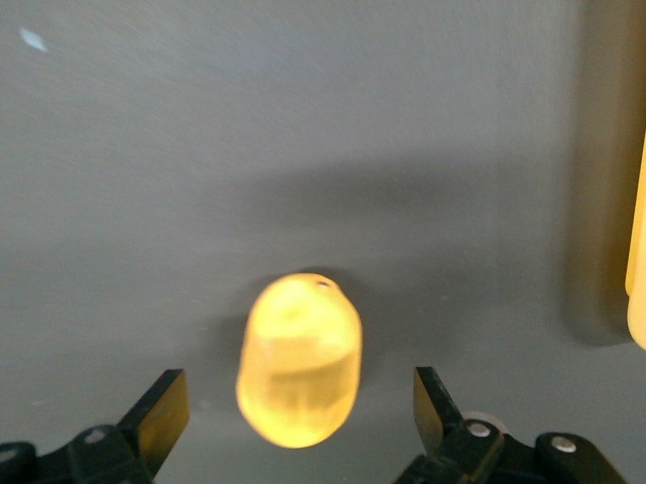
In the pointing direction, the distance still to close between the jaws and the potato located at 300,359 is 1.5 centimetres.
